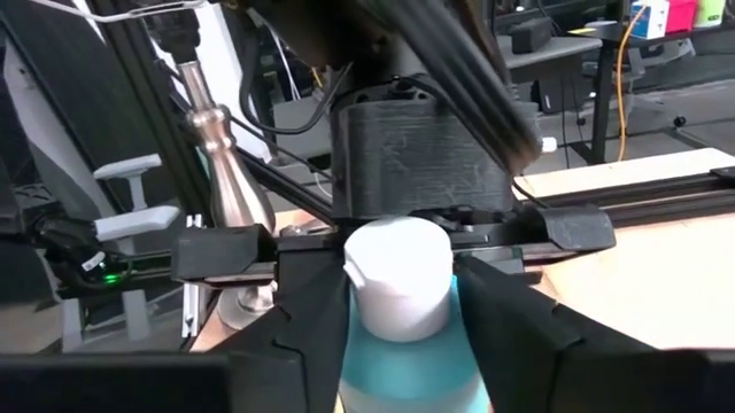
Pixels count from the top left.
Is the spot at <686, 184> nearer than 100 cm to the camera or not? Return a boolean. True
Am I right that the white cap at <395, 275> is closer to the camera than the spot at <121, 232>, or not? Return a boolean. True
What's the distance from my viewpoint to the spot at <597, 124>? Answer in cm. 219.7 cm.
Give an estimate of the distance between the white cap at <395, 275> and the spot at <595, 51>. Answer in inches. 38.5 in.
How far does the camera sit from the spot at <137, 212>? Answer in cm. 90.6 cm.
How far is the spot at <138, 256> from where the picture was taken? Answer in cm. 58.8 cm.
